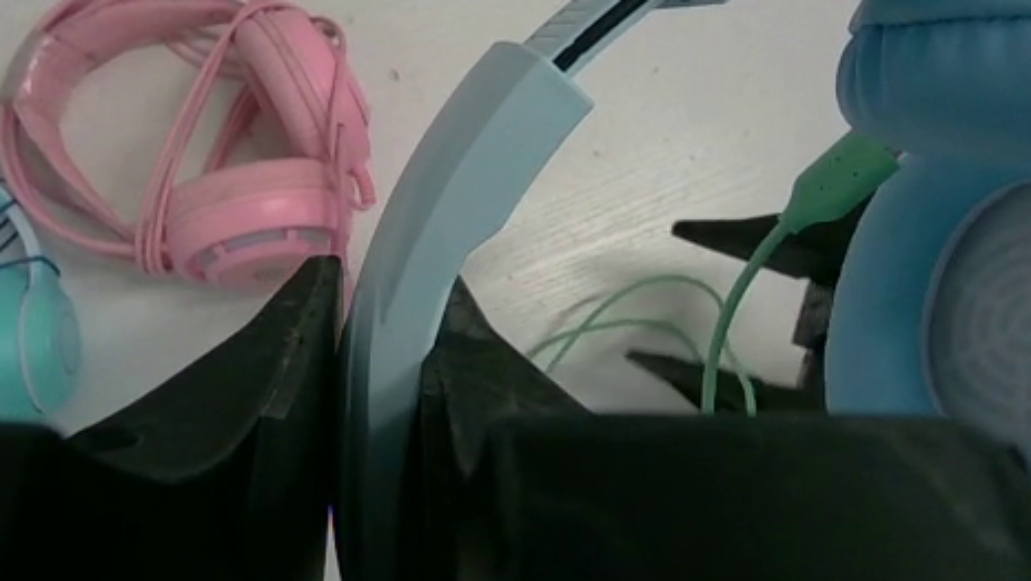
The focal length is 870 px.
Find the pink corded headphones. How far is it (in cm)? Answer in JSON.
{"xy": [240, 225], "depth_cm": 42.7}
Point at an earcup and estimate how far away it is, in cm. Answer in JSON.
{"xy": [989, 69], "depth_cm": 11.2}
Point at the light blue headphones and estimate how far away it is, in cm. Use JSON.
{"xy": [9, 340], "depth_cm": 42.5}
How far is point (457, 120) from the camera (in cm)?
11.3
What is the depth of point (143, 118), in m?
0.527
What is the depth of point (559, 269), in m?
0.544
